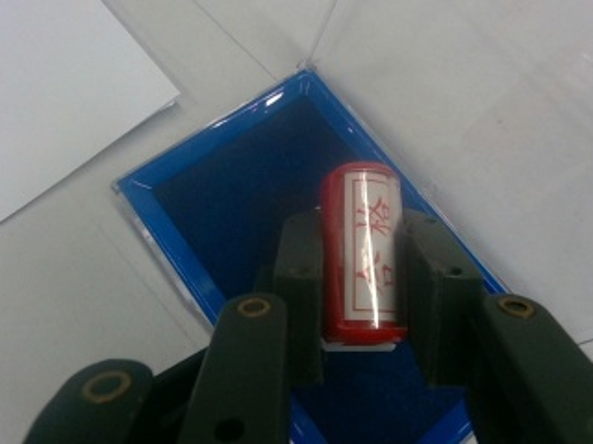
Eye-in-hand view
Q1. Which object has the greater depth, the surface at [308, 198] or the surface at [369, 217]? Reply in plain English.
A1. the surface at [308, 198]

Q2. From the camera, how far is the surface at [154, 265] (mm)? Reply in plain English.
A2. 148 millimeters.

Q3. Depth-wise, which is further back, the surface at [188, 315] or the surface at [204, 111]? Reply in plain English.
A3. The surface at [204, 111] is further away.

Q4. Who's farther from the camera here, the surface at [577, 232] or the surface at [384, 256]? Reply in plain English.
A4. The surface at [577, 232] lies farther out.

Q5. I need the actual distance from the surface at [369, 217] to the surface at [188, 315], not the on-screen one. Measure in mm. Reply in plain English.
A5. I get 83 millimeters.

